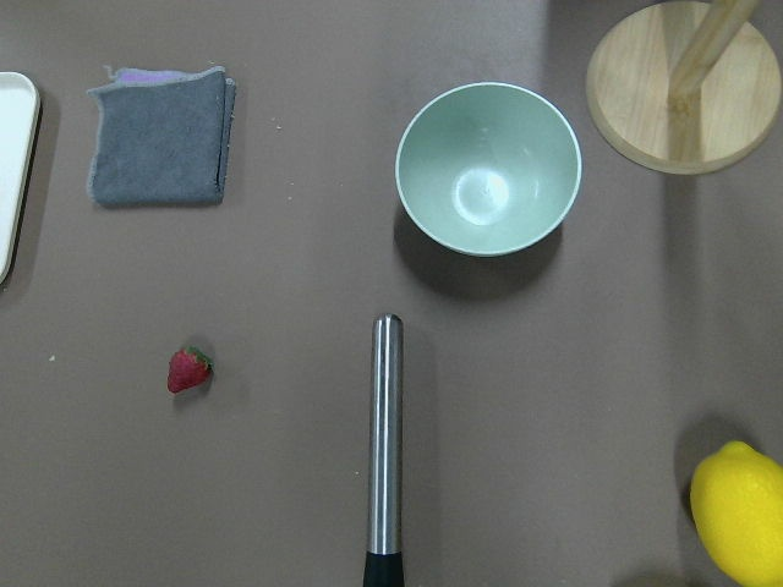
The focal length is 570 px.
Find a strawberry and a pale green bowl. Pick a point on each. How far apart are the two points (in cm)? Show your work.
Strawberry: pixel (189, 366), depth ≈ 43.8 cm
Pale green bowl: pixel (487, 170), depth ≈ 46.4 cm
Difference across the image ≈ 28.3 cm
Depth difference = 46.4 - 43.8 = 2.6 cm
Distance = √(difference across the image² + depth difference²) = √(28.3² + 2.6²) = 28.4 cm
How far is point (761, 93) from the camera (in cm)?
44.5
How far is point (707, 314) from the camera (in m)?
0.42
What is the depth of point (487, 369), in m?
0.44
